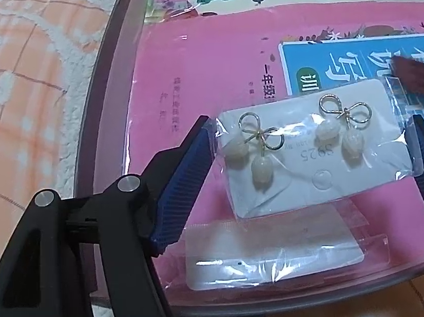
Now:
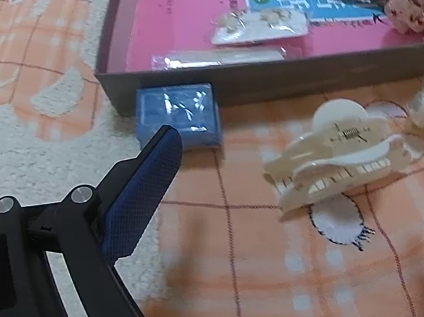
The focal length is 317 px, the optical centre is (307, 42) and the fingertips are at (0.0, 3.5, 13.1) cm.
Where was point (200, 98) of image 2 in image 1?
out of view
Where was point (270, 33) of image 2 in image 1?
[337, 193]
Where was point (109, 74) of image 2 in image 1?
[103, 300]
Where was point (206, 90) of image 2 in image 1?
out of view
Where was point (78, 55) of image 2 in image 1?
[54, 187]
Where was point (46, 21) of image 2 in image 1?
[10, 118]
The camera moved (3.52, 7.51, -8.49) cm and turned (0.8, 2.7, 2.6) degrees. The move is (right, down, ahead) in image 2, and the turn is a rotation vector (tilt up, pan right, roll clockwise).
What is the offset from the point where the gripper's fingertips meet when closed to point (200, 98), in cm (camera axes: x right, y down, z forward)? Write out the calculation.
Same point in image 1: out of view, so can't triangulate
Depth by eye ≈ 15.1 cm
Right of the camera ≈ -5.4 cm
Down from the camera ≈ 2.8 cm
Offset = (right, down, depth) − fingertips = (-5.4, 2.8, 15.1) − (0.0, 3.5, 13.1) = (-5.4, -0.7, 2.0) cm
Between the fingers? no
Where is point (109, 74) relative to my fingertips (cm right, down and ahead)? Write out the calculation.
Same point in image 1: (103, 300)
Lens distortion: too large to triangulate
Depth by eye ≈ 14.0 cm
Right of the camera ≈ -10.2 cm
Down from the camera ≈ 1.6 cm
Offset = (right, down, depth) − fingertips = (-10.2, 1.6, 14.0) − (0.0, 3.5, 13.1) = (-10.2, -1.9, 0.9) cm
Between the fingers? no
